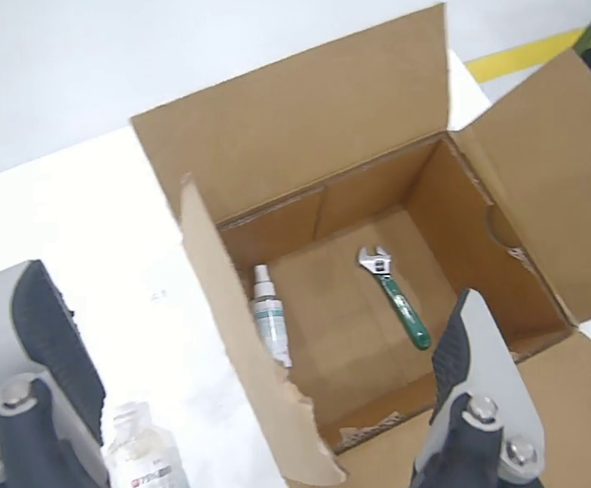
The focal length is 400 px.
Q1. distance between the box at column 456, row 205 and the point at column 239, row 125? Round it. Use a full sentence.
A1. The distance from the box at column 456, row 205 to the point at column 239, row 125 is 27 centimeters.

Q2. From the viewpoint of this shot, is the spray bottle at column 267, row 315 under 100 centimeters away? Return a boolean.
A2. True

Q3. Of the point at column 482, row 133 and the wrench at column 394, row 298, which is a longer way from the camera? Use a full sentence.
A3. Between the wrench at column 394, row 298 and the point at column 482, row 133, the one that lies farther from the camera is the wrench at column 394, row 298.

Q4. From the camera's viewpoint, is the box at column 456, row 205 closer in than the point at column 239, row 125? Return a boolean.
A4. False

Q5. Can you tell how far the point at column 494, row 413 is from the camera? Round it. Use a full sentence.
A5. The z-distance from the camera to the point at column 494, row 413 is 8 centimeters.

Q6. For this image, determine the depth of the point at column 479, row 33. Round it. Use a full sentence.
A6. The z-distance from the camera to the point at column 479, row 33 is 164 centimeters.

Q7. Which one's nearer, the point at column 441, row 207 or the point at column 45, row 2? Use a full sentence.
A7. Weighing the point at column 441, row 207 against the point at column 45, row 2 for camera distance, the nearer is the point at column 441, row 207.

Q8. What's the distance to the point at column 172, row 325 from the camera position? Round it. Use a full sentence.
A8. In camera coordinates, the point at column 172, row 325 has a depth of 51 centimeters.

